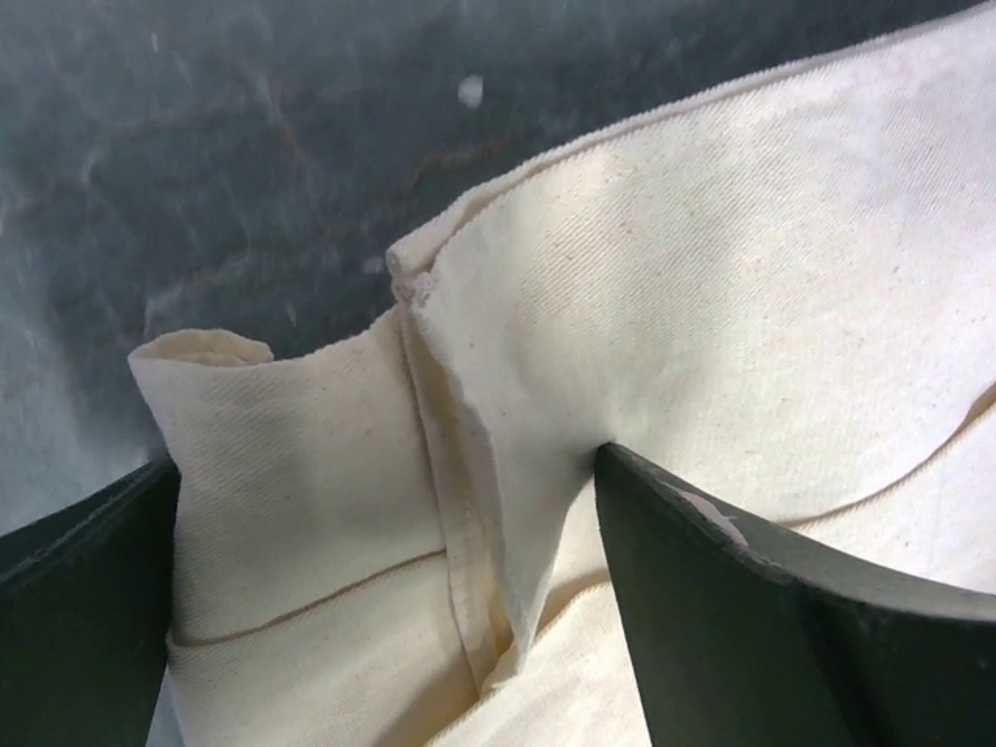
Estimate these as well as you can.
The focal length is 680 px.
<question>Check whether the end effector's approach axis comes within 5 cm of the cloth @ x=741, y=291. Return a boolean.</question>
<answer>False</answer>
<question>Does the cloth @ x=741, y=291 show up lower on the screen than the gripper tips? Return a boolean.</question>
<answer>False</answer>
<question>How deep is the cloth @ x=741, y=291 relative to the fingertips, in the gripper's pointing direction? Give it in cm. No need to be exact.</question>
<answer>4 cm</answer>
